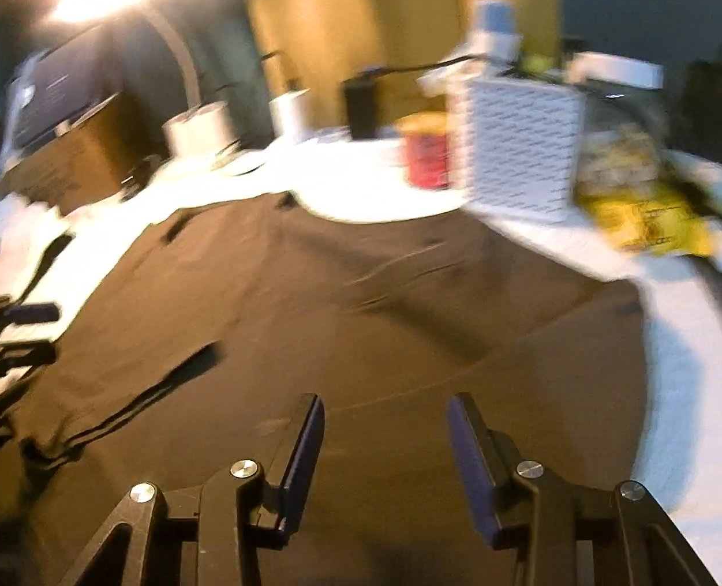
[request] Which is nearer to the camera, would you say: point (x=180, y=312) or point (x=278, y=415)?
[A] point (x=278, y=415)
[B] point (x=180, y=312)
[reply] A
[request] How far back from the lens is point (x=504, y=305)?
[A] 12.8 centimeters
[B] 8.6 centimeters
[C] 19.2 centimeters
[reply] C
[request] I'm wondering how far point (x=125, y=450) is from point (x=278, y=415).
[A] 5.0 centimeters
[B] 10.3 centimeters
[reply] B
